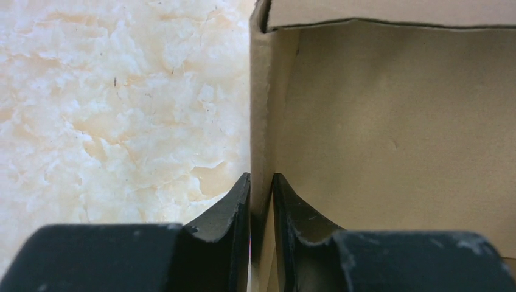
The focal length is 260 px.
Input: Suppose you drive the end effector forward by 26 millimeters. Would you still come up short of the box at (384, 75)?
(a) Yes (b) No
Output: a
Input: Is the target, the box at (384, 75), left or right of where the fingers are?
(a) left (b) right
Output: b
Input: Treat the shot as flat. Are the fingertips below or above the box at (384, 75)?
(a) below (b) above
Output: a
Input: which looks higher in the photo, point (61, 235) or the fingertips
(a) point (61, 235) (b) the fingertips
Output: b
